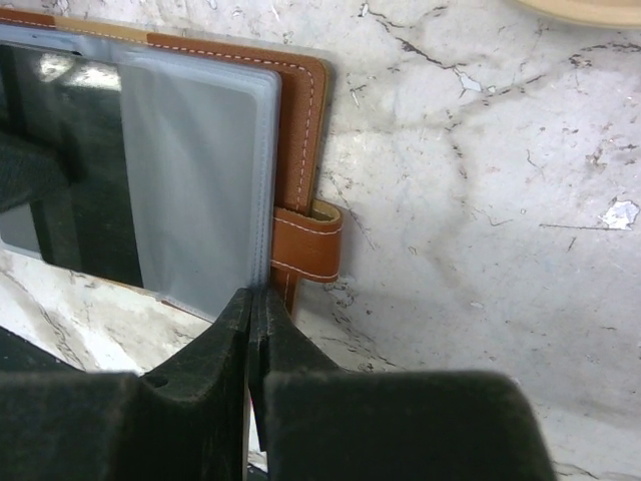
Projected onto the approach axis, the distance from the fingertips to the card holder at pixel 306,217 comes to 0.8 centimeters.
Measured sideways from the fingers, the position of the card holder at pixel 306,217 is 1.6 centimeters to the right.
